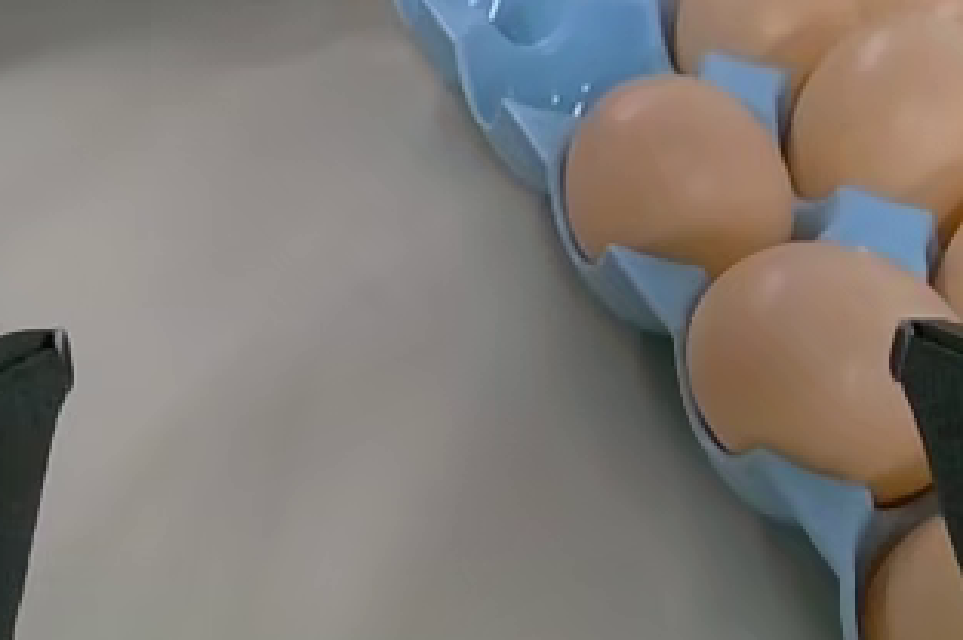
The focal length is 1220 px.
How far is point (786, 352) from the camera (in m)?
0.187
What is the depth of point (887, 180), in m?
0.230
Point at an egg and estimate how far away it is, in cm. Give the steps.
Location: (792, 333)
Edge pixels: (802, 463), (827, 243)
Size in pixels = √((827 − 802)² + (463 − 243)²) = 221 px
Real size ≈ 3.6 cm
Depth = focal length × real size / size in pixels = 1220 × 3.6 / 221 = 19.9 cm
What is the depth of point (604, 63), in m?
0.276
